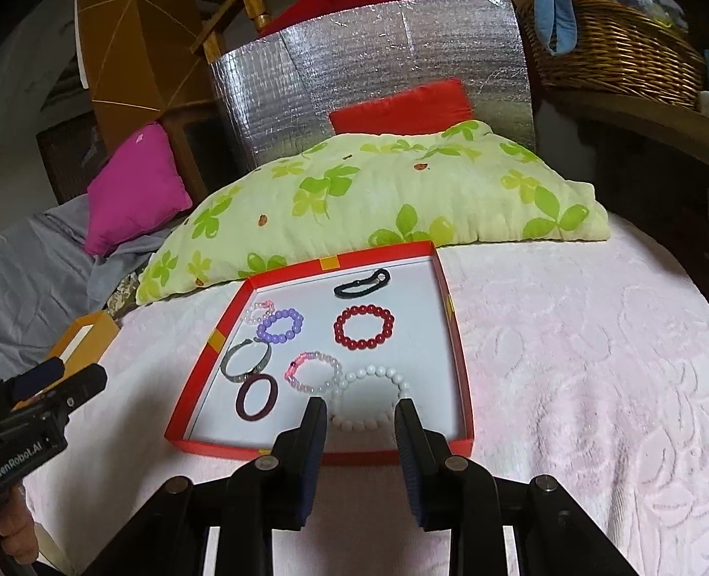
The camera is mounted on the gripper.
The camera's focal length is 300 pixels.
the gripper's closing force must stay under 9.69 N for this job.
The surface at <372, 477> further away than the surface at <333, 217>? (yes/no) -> no
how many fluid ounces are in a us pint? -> 16 fluid ounces
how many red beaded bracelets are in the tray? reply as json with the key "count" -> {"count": 1}
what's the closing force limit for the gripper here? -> the closing force has to stay under 9.69 N.
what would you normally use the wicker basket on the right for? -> it's normally used for holding or carrying things.
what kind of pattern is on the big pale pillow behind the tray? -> green and yellow leaves or flowers
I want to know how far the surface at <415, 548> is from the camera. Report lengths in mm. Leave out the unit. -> 132
